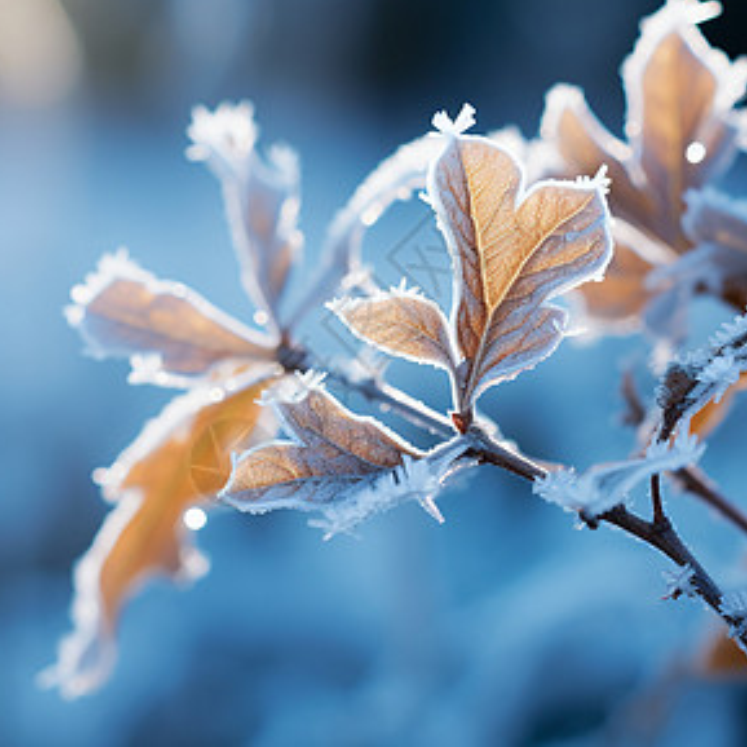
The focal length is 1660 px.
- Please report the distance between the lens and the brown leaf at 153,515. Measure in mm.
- Looks like 194 mm.
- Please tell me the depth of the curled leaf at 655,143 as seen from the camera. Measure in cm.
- About 18.8 cm from the camera.
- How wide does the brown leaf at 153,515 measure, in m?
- I'd estimate 0.015 m.
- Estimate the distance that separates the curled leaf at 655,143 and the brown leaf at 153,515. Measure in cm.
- I get 7.2 cm.
